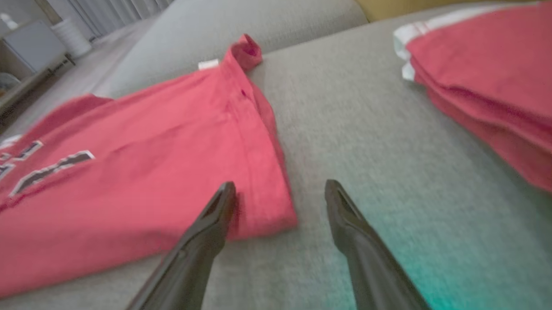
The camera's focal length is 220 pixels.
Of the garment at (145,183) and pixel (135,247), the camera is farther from the garment at (145,183).
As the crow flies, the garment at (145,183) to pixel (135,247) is 4.0 cm.
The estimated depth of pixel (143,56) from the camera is 45.5 cm.
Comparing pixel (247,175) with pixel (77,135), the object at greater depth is pixel (77,135).
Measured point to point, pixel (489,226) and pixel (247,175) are 10.3 cm apart.
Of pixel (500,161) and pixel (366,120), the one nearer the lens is pixel (500,161).
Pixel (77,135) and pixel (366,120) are 25.7 cm apart.
